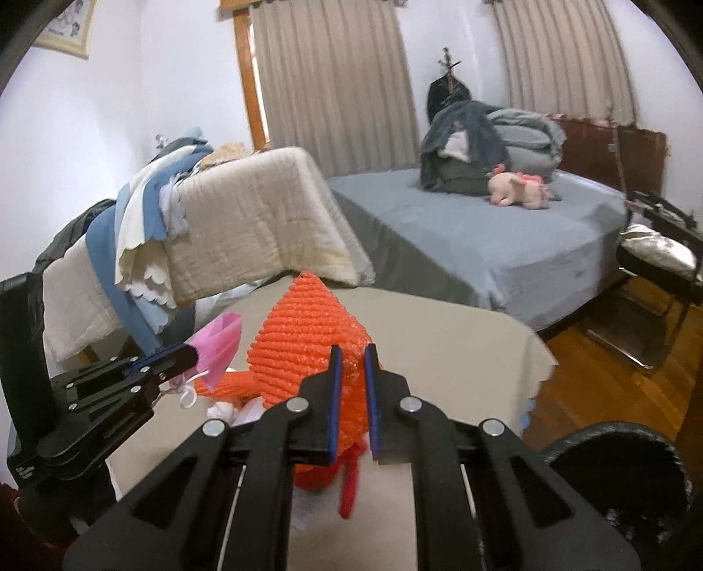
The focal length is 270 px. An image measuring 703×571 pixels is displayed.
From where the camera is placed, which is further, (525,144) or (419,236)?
(525,144)

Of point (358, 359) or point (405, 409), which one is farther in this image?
point (358, 359)

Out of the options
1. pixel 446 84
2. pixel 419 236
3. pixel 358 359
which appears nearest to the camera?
pixel 358 359

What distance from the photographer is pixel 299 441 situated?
0.07 metres

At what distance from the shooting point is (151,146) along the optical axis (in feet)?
5.45

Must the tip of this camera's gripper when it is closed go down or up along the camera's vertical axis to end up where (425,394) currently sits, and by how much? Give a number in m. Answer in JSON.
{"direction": "down", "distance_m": 0.096}

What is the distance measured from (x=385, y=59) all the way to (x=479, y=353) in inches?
108.92

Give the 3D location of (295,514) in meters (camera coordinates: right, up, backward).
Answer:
(-0.059, -0.231, -0.197)

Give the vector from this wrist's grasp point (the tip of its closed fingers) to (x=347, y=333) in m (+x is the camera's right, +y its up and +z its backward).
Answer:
(-0.004, 0.012, -0.016)

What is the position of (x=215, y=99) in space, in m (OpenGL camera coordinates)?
(-1.212, 1.660, -1.703)

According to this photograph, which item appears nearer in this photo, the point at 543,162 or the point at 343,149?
the point at 543,162

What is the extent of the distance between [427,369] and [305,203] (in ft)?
1.24

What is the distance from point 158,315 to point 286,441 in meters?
0.55

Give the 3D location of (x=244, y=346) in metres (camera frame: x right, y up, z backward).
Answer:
(-0.191, -0.103, -0.443)

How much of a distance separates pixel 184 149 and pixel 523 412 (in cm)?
93.5

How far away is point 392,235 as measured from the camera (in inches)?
40.31

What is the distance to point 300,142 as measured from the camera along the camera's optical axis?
2.12m

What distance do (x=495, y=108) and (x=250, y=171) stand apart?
4.561ft

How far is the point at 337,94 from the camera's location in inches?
77.74

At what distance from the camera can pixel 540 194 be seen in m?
0.91

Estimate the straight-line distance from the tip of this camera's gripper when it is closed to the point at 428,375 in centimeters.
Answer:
24.2

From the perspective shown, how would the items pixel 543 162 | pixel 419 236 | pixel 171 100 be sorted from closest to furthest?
pixel 419 236 < pixel 543 162 < pixel 171 100

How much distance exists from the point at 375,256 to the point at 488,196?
2.155 ft

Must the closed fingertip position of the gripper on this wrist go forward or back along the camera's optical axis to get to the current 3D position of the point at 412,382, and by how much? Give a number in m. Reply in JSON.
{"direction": "forward", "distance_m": 0.201}

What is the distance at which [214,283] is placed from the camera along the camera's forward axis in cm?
55.9

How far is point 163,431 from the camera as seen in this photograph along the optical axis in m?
0.29

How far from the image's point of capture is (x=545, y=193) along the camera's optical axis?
2.965ft
